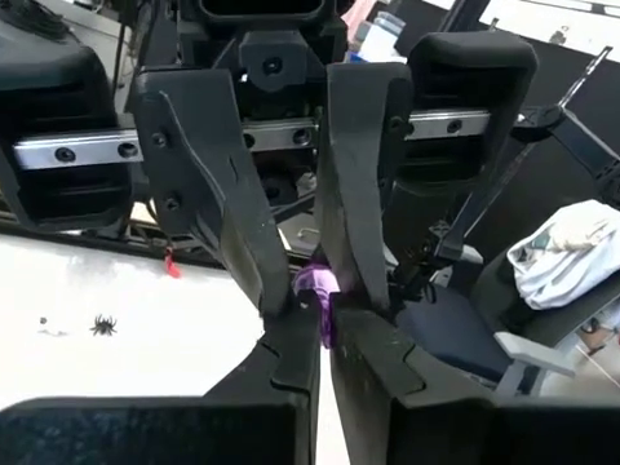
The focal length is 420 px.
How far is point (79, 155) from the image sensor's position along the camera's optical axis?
0.450ft

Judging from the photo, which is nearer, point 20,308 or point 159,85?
point 159,85

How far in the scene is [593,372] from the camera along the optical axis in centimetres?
274.5

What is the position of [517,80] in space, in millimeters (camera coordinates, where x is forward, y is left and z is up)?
(153, -74, 54)

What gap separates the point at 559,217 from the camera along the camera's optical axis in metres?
1.46

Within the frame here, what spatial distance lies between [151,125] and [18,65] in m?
0.04

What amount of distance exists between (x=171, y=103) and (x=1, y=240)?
53.0 centimetres

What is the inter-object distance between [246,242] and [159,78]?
5.7cm

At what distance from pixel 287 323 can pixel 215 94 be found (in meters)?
0.07

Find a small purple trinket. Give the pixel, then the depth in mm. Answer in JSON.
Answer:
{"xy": [323, 295], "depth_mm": 105}

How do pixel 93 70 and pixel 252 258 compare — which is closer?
pixel 252 258

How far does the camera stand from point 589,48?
220.0 centimetres

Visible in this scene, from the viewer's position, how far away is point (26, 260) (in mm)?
502

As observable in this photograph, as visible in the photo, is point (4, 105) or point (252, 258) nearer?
point (252, 258)

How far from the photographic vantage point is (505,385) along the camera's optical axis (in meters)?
1.33

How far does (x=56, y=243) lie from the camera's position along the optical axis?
0.55 m

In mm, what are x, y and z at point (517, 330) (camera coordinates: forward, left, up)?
(1476, -713, -337)

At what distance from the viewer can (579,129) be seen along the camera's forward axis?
0.63 metres
